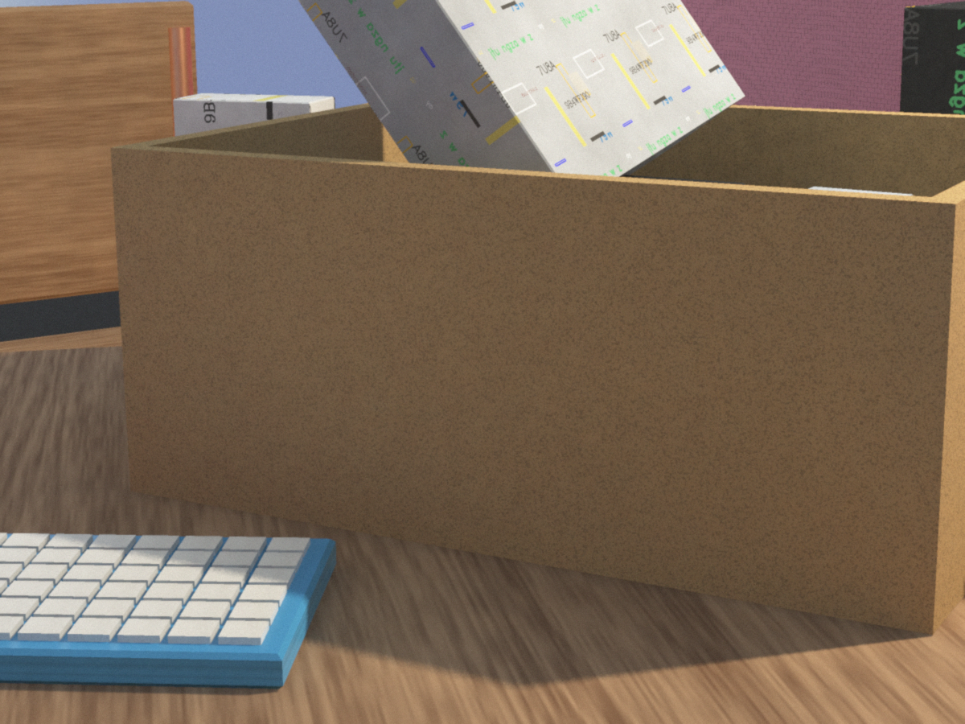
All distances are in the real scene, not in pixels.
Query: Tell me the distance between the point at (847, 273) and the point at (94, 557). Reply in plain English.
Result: Straight line: 329 mm.
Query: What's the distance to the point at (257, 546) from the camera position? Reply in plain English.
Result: Roughly 770 mm from the viewpoint.
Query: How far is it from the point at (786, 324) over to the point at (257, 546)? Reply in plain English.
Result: Roughly 241 mm.
